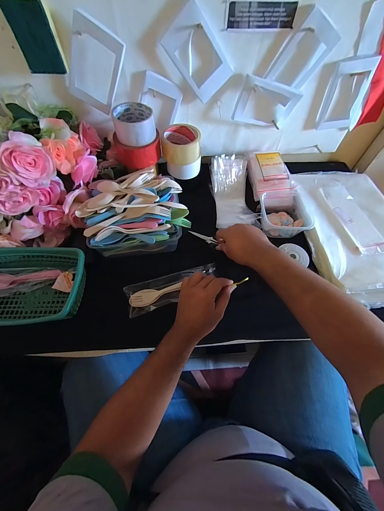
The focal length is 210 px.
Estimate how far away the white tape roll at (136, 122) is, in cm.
46.3
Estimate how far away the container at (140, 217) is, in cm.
47.6
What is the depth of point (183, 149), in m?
0.490
